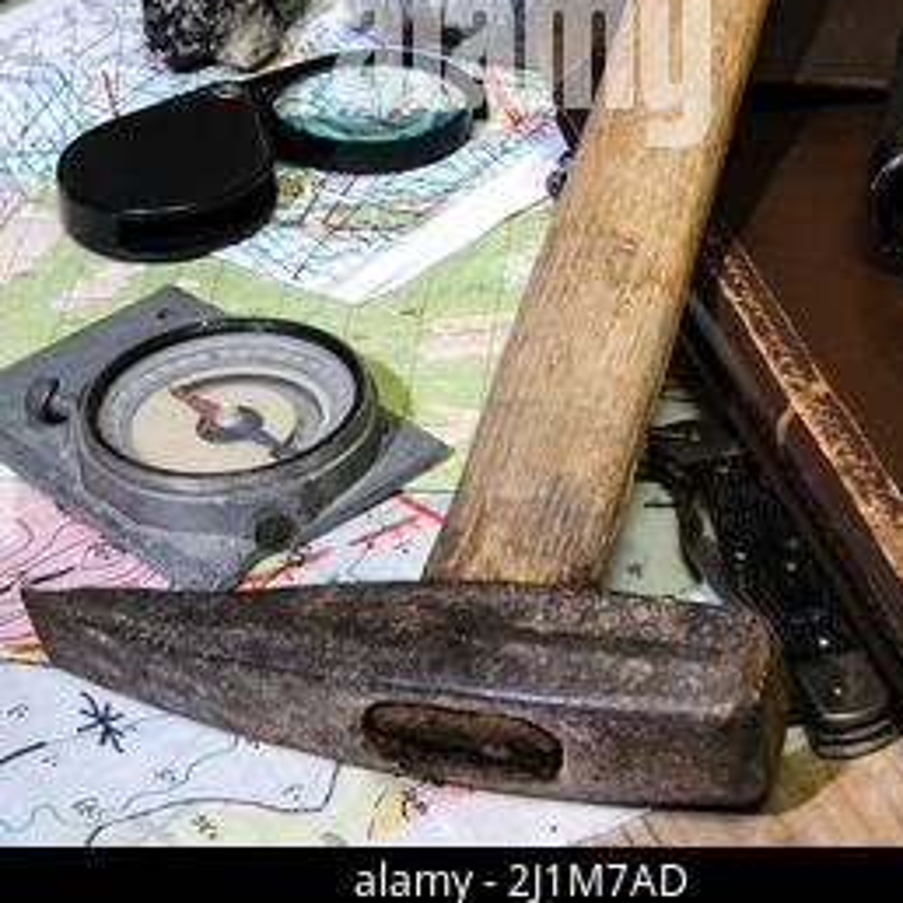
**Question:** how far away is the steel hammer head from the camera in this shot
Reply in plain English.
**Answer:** It's roughly 26.3 inches from the lens.

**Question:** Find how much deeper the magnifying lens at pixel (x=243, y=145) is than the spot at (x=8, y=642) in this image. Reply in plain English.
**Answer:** Depth difference is 5.4 inches.

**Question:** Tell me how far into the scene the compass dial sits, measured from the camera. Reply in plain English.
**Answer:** Roughly 30.8 inches.

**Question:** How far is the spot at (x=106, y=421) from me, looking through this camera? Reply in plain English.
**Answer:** Close to 30.4 inches.

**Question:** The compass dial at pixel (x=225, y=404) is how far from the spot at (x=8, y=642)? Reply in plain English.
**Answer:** Somewhere around 2.9 inches.

